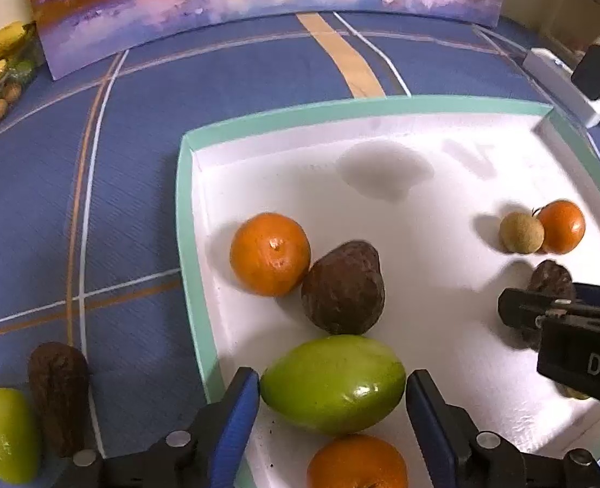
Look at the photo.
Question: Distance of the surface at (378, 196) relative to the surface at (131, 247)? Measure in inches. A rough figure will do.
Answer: around 6 inches

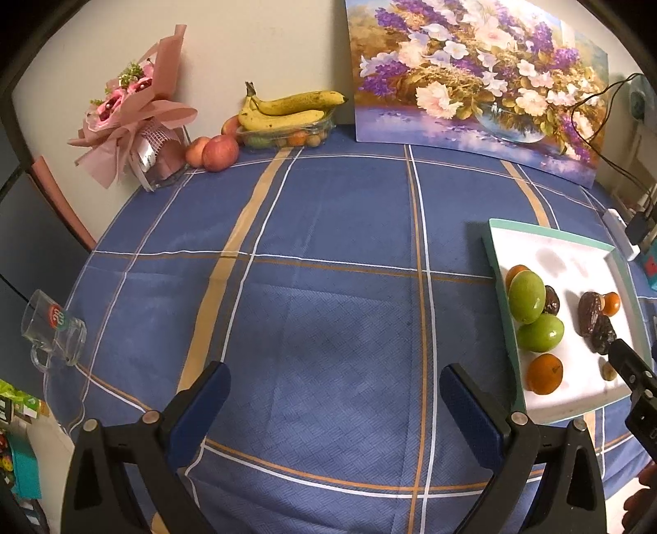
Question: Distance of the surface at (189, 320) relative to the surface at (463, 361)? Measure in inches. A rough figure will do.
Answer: around 11 inches

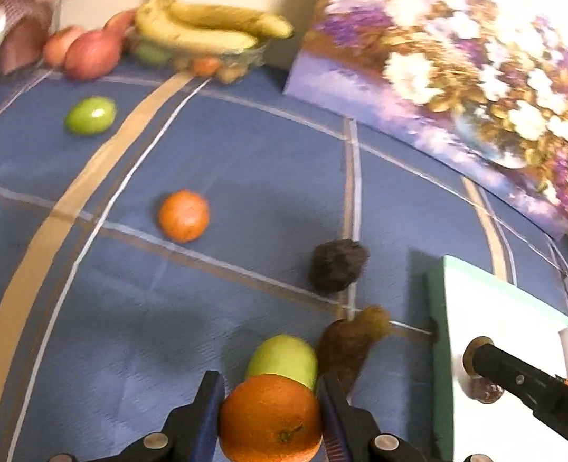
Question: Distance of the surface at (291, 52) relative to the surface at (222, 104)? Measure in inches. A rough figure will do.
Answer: around 8 inches

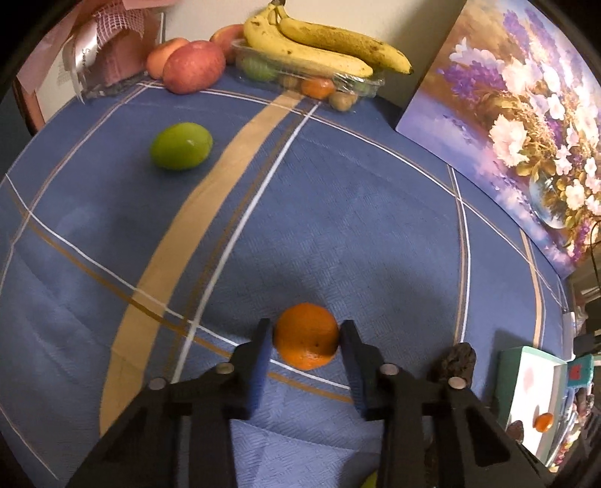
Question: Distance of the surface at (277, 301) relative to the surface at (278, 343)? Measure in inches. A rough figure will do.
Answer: around 1 inch

